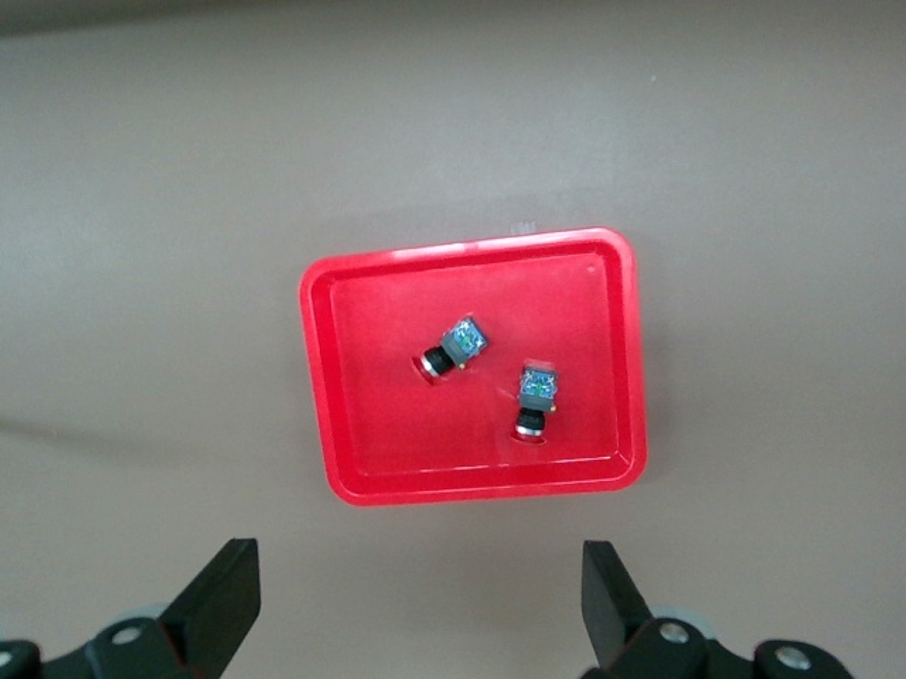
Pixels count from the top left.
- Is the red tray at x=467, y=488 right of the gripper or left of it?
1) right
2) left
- 1) right
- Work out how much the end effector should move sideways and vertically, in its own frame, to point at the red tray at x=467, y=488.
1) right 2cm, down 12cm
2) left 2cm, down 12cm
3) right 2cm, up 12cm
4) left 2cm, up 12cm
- 1) right 2cm, down 12cm
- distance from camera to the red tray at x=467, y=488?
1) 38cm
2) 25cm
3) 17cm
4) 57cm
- 4) 57cm
